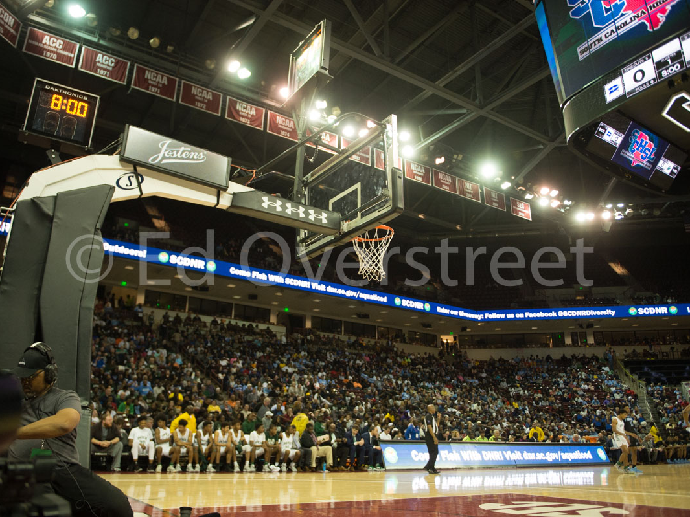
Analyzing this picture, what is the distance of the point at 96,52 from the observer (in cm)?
1087

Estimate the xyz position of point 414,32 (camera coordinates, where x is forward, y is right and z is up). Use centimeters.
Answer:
(1248, 176, 577)

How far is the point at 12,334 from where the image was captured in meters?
4.13

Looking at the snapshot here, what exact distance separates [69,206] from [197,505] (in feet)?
10.8

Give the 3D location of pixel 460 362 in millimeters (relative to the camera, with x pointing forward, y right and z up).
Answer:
(29343, 6888, -6205)

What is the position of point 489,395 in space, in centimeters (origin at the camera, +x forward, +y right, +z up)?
(2455, 721, -683)

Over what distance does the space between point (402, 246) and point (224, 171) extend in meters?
25.5

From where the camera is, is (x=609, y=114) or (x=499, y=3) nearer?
(x=609, y=114)

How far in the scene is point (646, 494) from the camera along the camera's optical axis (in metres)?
6.57

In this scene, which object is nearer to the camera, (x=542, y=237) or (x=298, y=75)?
(x=298, y=75)

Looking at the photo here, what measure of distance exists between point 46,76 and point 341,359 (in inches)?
631

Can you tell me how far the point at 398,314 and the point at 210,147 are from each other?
48.9 feet

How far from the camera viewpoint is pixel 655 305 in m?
26.8

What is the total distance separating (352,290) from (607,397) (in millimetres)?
13848

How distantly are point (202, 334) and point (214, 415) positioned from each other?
8.63m

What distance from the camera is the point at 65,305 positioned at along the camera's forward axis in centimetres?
430

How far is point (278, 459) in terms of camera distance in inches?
454

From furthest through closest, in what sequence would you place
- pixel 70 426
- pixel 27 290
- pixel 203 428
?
pixel 203 428 → pixel 27 290 → pixel 70 426

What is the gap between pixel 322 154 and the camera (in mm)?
14985

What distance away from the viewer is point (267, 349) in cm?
2047

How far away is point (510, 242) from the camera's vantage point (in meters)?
31.5

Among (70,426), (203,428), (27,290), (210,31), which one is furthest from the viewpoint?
(210,31)

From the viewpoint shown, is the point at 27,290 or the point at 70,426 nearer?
the point at 70,426
